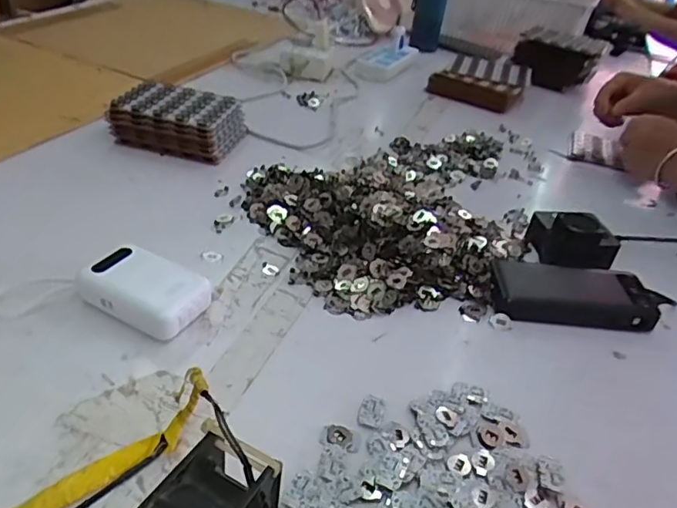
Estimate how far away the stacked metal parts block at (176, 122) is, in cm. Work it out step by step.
Endpoints: (109, 106), (245, 135)
Physical size ≈ 18.9 cm
Size in the image = √((245 - 109)² + (135 - 106)²) = 139 px
Focal length ≈ 560 px
Depth = focal length · physical size / size in the image = 560 · 18.9 / 139 = 76.1 cm
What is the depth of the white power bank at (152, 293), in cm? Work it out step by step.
Endpoints: (88, 265), (195, 320)
Physical size ≈ 10.8 cm
Size in the image = √((195 - 88)² + (320 - 265)²) = 120 px
Depth = focal length · physical size / size in the image = 560 · 10.8 / 120 = 50.4 cm
